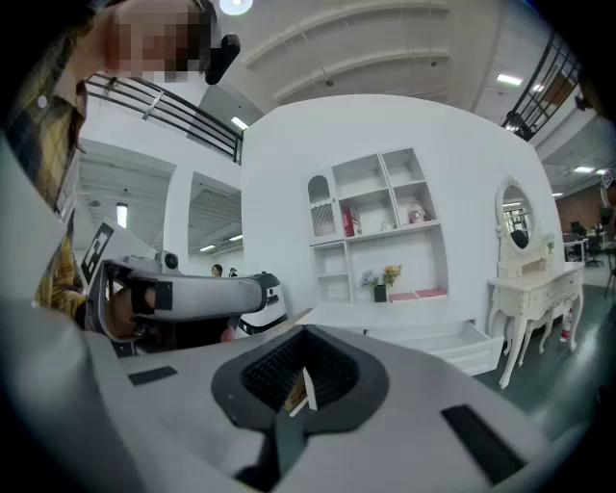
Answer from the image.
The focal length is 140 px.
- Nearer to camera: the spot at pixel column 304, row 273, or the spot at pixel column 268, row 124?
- Of the spot at pixel column 304, row 273 and the spot at pixel column 268, row 124, nearest the camera position is the spot at pixel column 304, row 273.
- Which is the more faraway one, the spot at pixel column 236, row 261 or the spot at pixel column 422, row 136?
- When the spot at pixel column 236, row 261 and the spot at pixel column 422, row 136 are compared by camera distance, the farther is the spot at pixel column 236, row 261.
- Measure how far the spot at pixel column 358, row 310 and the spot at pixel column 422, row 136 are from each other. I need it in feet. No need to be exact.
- The straight-line distance between the spot at pixel column 358, row 310 and the spot at pixel column 422, row 136 is 5 feet.
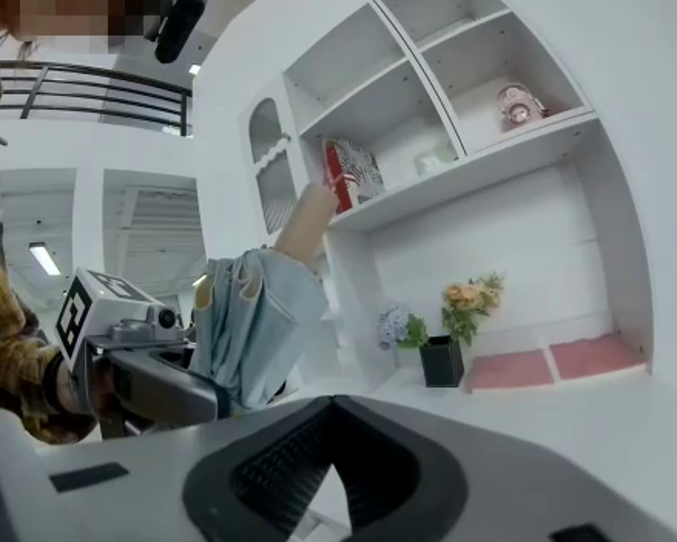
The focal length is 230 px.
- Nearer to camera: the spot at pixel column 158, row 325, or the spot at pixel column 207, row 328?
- Of the spot at pixel column 158, row 325 and the spot at pixel column 207, row 328, nearest the camera position is the spot at pixel column 207, row 328.
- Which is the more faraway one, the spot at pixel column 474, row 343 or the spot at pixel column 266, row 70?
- When the spot at pixel column 474, row 343 and the spot at pixel column 266, row 70 are compared by camera distance, the farther is the spot at pixel column 266, row 70.
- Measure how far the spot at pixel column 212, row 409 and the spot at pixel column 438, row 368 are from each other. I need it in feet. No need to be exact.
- The straight-line distance between the spot at pixel column 212, row 409 and the spot at pixel column 438, row 368 is 2 feet.
